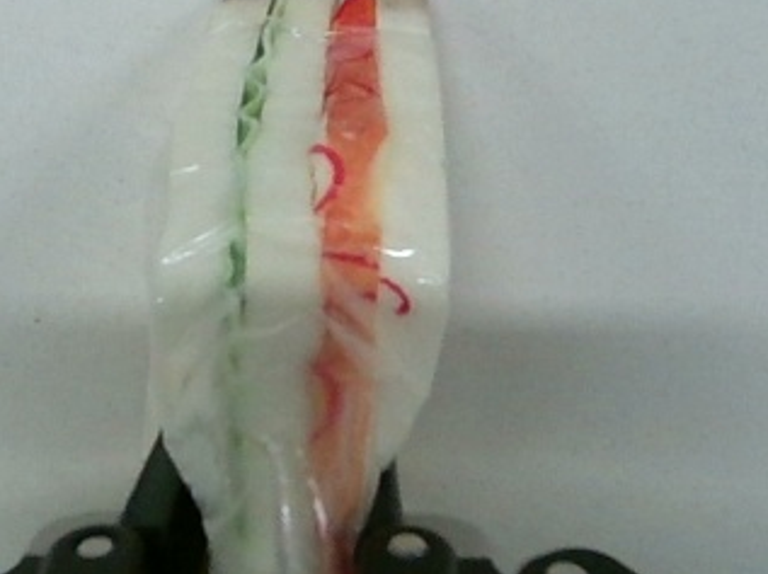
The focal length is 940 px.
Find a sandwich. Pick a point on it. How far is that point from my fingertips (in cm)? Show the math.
Where the fingertips would meet: pixel (280, 473), depth: about 16.3 cm
Sandwich: pixel (294, 306), depth: about 13.2 cm
Forward = object depth - fingertip depth = 13.2 - 16.3 = -3.1 cm
Right of the fingertips: about 0.4 cm
Down from the fingertips: about -3.4 cm
Straight-line distance = sqrt(forward^2 + right^2 + down^2) = sqrt((-3.1)^2 + 0.4^2 + (-3.4)^2) = 4.6 cm
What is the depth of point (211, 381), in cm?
13.1
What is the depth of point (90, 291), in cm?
21.0
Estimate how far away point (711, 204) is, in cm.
22.5
